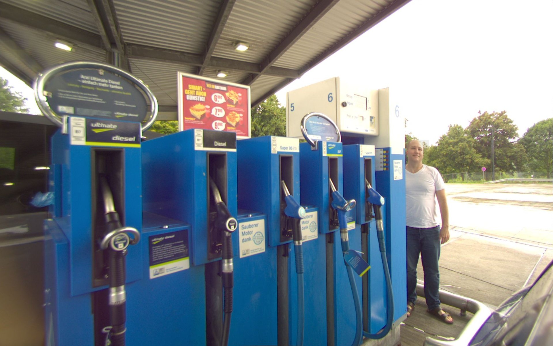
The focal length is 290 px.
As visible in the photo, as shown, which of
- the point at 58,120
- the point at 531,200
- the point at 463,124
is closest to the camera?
the point at 58,120

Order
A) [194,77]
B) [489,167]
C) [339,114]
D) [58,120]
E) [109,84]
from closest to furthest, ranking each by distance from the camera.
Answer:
[109,84], [194,77], [339,114], [58,120], [489,167]

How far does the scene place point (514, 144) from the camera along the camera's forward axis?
48.2 metres

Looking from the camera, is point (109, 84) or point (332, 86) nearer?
point (109, 84)

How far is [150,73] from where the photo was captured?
104cm

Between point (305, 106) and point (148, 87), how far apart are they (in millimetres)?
1331

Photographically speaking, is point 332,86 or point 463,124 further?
point 463,124

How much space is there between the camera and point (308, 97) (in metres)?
2.16

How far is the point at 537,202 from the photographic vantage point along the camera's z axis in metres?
13.8

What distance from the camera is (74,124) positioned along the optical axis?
2061 millimetres

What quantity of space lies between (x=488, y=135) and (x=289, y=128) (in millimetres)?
59631

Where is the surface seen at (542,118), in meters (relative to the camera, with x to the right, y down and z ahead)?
(48.09, -8.72, 50.99)

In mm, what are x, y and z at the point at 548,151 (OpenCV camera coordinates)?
(45320, -2844, 46981)

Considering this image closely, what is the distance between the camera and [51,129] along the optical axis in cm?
198

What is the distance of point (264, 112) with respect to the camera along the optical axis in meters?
1.59

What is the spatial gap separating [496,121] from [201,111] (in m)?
60.4

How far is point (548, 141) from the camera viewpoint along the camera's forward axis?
4730 centimetres

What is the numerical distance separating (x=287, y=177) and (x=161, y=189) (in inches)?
41.0

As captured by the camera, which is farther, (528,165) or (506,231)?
(528,165)

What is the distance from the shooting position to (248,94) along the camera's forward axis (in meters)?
1.51

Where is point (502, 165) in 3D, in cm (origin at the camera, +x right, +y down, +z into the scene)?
(4061, -71, 5062)

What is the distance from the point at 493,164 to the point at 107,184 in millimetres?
61677

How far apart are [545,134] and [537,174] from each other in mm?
8938
